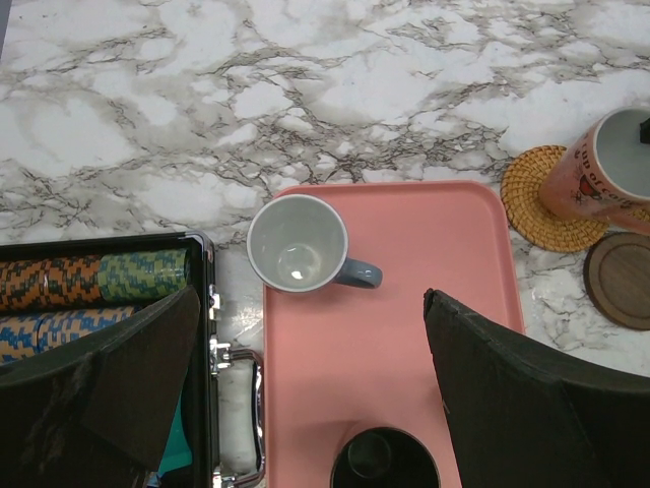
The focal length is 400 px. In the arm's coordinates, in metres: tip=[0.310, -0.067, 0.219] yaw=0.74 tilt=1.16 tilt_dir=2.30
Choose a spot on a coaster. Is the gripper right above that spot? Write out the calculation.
Coaster: at (616, 263)
Where the gripper would land: (313, 337)
Gap right in the picture: about 0.277 m
Gap up in the picture: about 0.064 m
Picture right, in the arm's axes = (cos(yaw), sin(yaw)) = (cos(0.74), sin(0.74)) = (0.738, 0.674)
Picture up, in the arm's axes = (-sin(yaw), cos(yaw)) = (-0.674, 0.738)
Move = gap right * picture right + gap up * picture up = 0.277 * (0.738, 0.674) + 0.064 * (-0.674, 0.738) = (0.161, 0.234) m
New position = tip + move = (0.310, -0.067) + (0.161, 0.234) = (0.471, 0.167) m
Distance to move = sqrt(0.161^2 + 0.234^2) = 0.284 m
Lined up (within 0.02 m)? 0.284 >= 0.02, so no
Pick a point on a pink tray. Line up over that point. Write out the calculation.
Pink tray: at (348, 361)
Where the gripper would land: (313, 337)
Gap right in the picture: about 0.031 m
Gap up in the picture: about -0.020 m
Picture right, in the arm's axes = (cos(yaw), sin(yaw)) = (cos(0.74), sin(0.74)) = (0.738, 0.674)
Picture up, in the arm's axes = (-sin(yaw), cos(yaw)) = (-0.674, 0.738)
Move = gap right * picture right + gap up * picture up = 0.031 * (0.738, 0.674) + (-0.020) * (-0.674, 0.738) = (0.036, 0.006) m
New position = tip + move = (0.310, -0.067) + (0.036, 0.006) = (0.346, -0.061) m
Distance to move = sqrt(0.036^2 + 0.006^2) = 0.036 m
Lined up to begin with (within 0.02 m)? 0.036 >= 0.02, so no
